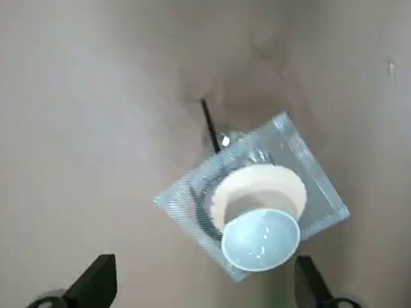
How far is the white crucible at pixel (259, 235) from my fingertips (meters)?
0.102 metres
